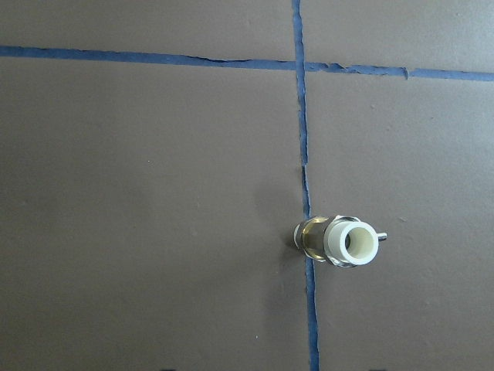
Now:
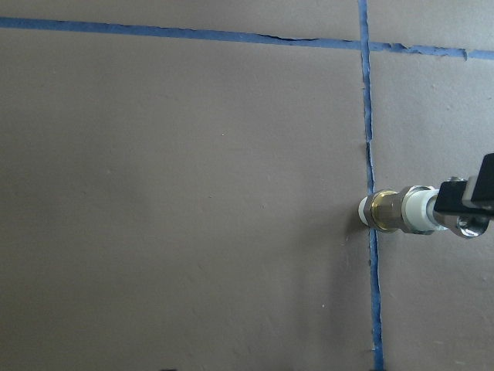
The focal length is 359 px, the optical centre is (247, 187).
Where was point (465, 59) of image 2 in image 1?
[405, 78]
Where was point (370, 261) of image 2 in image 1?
[306, 289]
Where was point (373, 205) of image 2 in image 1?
[303, 232]
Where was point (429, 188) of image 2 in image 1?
[353, 218]
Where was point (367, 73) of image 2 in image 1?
[302, 94]
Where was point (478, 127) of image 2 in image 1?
[419, 147]
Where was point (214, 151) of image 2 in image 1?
[140, 179]
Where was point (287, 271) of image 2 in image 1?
[218, 302]
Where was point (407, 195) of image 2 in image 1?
[331, 225]
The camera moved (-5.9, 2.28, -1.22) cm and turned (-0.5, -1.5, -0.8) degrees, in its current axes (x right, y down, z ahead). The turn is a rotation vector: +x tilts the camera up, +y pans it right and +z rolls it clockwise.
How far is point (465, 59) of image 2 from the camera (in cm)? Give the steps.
Same point in image 1: (405, 78)
Lens distortion: small
Without the rotation = (405, 78) rotated by (0.5, 1.5, 0.8) degrees = (418, 76)
Shift in x = 418 - 465 = -47 px
Pixels from centre = 418 - 247 = 171 px
Depth = (focal length * move right - pixels from centre * move ahead) / shift = (359 * (-5.9) - 171 * (-1.22)) / (-47) = (-2118.1 - (-208.62)) / (-47) = -1909.48 / (-47) = 40.6 cm
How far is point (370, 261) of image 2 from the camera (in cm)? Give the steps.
Same point in image 1: (306, 289)
Lens distortion: small
Without the rotation = (306, 289) rotated by (0.5, 1.5, 0.8) degrees = (314, 287)
Shift in x = 314 - 370 = -56 px
Pixels from centre = 314 - 247 = 67 px
Depth = (focal length * move right - pixels from centre * move ahead) / shift = (359 * (-5.9) - 67 * (-1.22)) / (-56) = (-2118.1 - (-81.74)) / (-56) = -2036.36 / (-56) = 36.4 cm
